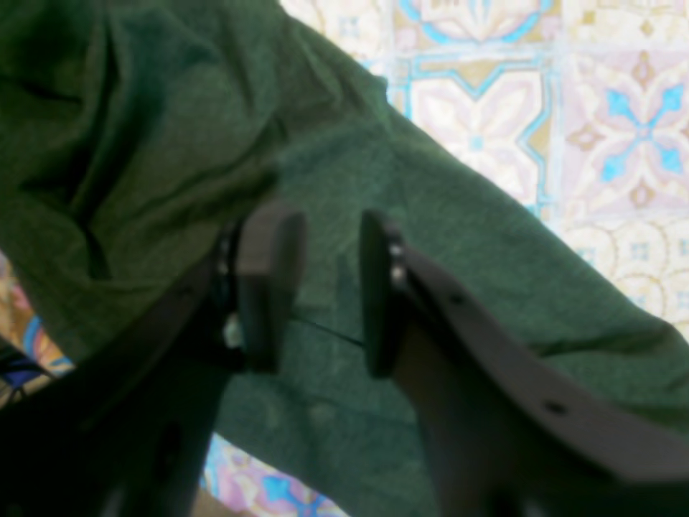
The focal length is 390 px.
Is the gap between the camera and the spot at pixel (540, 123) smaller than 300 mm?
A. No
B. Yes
B

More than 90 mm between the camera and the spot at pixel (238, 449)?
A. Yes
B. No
A

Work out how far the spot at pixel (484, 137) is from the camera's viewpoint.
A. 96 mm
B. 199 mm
B

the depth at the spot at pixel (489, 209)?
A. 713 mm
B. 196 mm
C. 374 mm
B

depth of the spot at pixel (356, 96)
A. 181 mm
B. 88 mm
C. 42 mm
A

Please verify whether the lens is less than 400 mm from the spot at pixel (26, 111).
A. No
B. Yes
B

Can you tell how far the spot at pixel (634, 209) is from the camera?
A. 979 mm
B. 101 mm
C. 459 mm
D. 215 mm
D

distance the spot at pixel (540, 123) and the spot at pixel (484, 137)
29 mm.

